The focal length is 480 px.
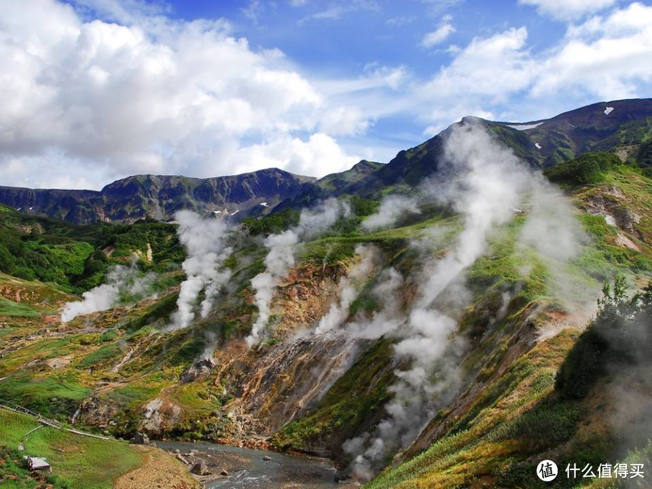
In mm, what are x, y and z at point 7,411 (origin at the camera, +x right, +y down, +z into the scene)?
(-25151, 13152, 38094)

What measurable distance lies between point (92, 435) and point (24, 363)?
36.9 meters

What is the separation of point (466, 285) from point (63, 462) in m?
39.6

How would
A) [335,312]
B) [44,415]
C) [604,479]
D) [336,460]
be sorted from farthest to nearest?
[335,312]
[44,415]
[336,460]
[604,479]

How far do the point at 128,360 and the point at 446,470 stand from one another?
5900 centimetres

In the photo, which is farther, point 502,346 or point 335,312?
point 335,312

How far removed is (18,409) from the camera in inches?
1811

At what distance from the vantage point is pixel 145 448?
4166 cm

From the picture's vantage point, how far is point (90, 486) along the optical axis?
103ft

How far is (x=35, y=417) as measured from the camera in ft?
131

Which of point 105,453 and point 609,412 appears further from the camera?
point 105,453

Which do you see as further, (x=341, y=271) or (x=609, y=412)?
(x=341, y=271)

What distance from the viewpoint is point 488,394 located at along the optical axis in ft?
98.1

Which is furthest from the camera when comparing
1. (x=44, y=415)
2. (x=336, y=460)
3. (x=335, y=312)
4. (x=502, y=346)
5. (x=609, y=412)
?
(x=335, y=312)

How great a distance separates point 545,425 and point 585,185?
221 feet

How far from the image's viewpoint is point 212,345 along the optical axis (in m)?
67.9

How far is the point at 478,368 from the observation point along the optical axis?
36.9 meters

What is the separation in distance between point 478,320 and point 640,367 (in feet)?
73.4

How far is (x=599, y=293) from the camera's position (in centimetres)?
4253

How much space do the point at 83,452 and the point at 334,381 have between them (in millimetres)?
25343

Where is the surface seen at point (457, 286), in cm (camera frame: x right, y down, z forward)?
(1432, 455, 5262)

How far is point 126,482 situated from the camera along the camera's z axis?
32.9 meters

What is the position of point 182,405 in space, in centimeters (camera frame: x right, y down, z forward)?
(-1630, 1823, 5481)
